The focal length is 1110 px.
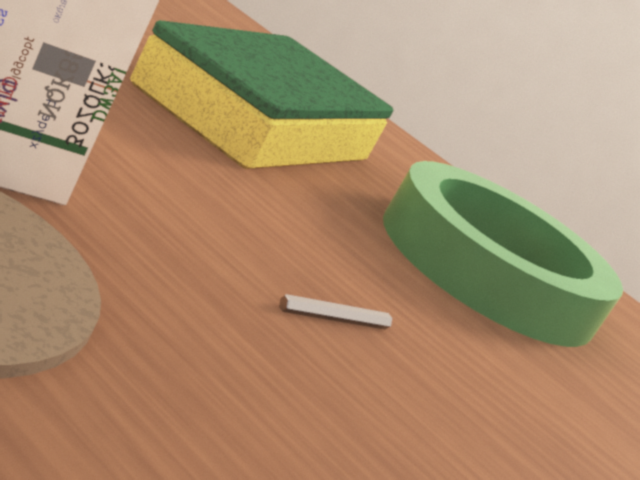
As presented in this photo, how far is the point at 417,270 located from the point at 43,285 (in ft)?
0.630

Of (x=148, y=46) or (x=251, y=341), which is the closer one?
(x=251, y=341)

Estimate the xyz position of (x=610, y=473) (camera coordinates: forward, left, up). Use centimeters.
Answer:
(36.8, -9.6, -7.7)

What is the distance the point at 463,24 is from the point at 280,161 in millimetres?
2952

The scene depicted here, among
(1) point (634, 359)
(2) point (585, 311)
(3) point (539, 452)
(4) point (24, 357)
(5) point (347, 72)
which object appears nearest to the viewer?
(4) point (24, 357)

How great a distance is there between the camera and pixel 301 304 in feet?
1.166

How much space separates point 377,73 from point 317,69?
2924mm

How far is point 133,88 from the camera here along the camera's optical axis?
471mm

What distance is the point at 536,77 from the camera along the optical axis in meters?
3.330

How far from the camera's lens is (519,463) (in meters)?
0.342

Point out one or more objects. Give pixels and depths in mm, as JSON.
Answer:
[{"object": "sponge", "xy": [259, 96], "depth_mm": 441}]

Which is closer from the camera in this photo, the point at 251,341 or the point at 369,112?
the point at 251,341

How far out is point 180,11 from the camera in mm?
621

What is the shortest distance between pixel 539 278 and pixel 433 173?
81 millimetres

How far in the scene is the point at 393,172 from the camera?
549 mm

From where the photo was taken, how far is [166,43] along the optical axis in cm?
46.2

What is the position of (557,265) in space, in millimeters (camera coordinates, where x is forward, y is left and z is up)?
(506, -108, -12)

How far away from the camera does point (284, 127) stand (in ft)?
1.482
